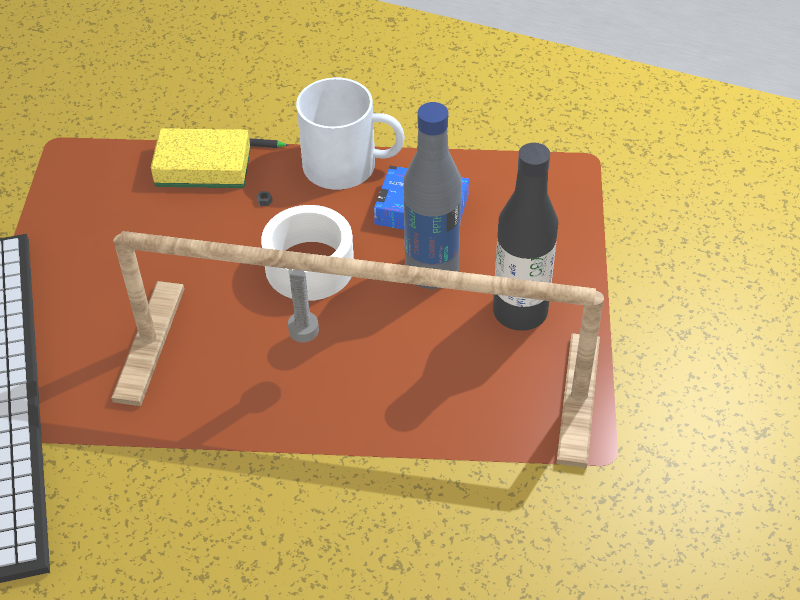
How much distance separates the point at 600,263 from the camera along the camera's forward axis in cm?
143.7

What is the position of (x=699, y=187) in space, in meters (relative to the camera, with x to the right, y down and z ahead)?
(0.352, -0.132, 1.512)

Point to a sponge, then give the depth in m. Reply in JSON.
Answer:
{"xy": [201, 158], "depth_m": 1.508}

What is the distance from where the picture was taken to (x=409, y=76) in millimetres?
1648

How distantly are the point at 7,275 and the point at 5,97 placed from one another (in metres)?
0.323

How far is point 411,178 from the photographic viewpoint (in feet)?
4.302

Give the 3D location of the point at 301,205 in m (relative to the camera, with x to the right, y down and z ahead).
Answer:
(-0.110, -0.105, 1.434)

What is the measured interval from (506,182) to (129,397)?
512mm

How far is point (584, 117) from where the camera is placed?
5.226ft

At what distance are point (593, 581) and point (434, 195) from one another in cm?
41.1

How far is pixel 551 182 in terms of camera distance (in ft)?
4.987

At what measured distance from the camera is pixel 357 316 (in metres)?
1.392

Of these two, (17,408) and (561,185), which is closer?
(17,408)

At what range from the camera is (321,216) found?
142.8cm

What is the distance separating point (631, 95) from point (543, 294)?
20.61 inches

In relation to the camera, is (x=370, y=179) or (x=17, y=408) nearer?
(x=17, y=408)

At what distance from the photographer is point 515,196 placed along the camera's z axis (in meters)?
1.257

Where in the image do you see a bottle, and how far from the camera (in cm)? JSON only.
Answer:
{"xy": [526, 239], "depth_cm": 126.9}

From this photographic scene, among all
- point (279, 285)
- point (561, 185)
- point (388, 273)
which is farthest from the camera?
point (561, 185)
